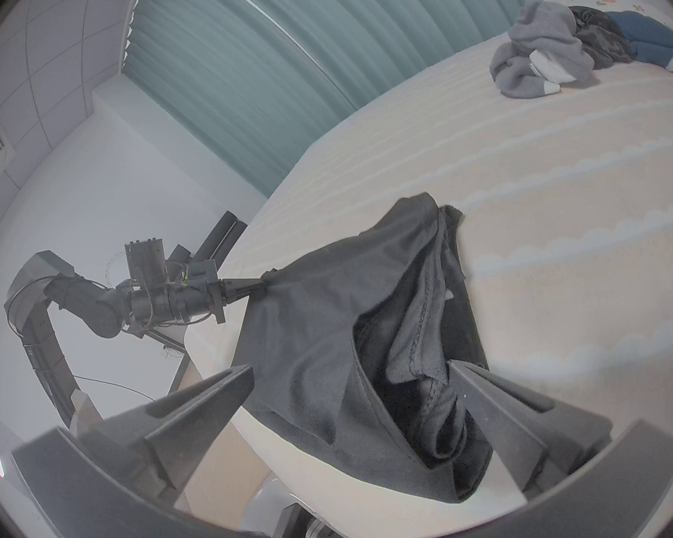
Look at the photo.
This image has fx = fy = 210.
* **the surface at (221, 168)–the surface at (310, 78) distance (cm):** 151.4
* **greater camera distance (the surface at (452, 342), the surface at (171, 305)):** surface at (171, 305)
* **the surface at (532, 323) or the surface at (221, 168) farther away:** surface at (221, 168)
* **the surface at (310, 78) compared to the surface at (376, 265), nearer:** surface at (376, 265)
* **the surface at (399, 289) z-depth (cm):** 14.3
* **measured distance the surface at (452, 342) to the surface at (532, 323) (cm):** 5.4
